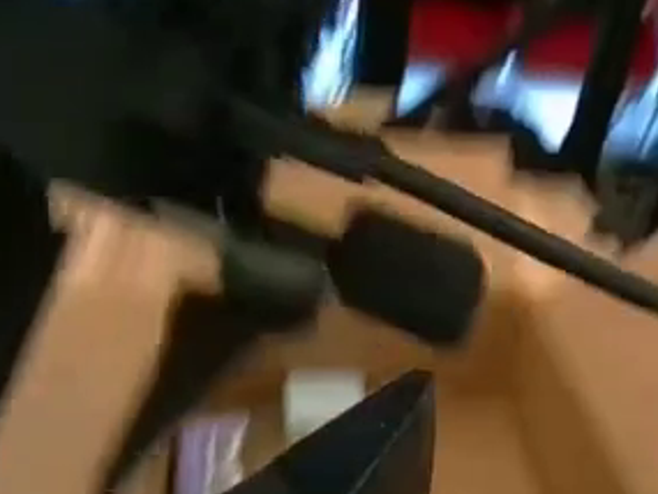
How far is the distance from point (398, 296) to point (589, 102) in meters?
0.615

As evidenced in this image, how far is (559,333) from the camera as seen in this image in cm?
39.5

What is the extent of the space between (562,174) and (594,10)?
171 millimetres

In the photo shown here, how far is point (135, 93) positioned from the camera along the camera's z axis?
151 millimetres

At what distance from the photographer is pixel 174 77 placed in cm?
14.8

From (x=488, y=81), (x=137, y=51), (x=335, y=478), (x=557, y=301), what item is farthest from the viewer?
(x=488, y=81)

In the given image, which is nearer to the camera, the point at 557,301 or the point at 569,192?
the point at 557,301

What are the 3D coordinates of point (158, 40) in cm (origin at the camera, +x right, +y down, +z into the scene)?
(-2.9, -3.7, 14.6)

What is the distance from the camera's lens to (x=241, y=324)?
0.199 metres

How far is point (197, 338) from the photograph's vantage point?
0.665 ft

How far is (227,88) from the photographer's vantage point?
0.522ft

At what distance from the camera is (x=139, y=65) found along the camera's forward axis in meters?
0.149

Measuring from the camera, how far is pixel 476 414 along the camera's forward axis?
44.4 centimetres

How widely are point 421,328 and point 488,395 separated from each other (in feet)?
0.946

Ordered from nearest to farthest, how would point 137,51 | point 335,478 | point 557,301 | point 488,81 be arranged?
1. point 335,478
2. point 137,51
3. point 557,301
4. point 488,81

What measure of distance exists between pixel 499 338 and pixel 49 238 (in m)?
0.276

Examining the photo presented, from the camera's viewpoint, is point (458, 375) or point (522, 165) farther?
point (522, 165)

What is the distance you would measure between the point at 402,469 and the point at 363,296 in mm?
100

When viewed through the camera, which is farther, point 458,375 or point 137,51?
point 458,375

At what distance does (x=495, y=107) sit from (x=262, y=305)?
2.183ft

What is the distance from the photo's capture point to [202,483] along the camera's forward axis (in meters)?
0.367

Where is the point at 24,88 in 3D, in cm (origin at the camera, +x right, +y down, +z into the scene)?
(-5.6, -3.0, 15.9)

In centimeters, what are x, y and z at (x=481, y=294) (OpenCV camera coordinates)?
(3.8, 1.2, 18.3)
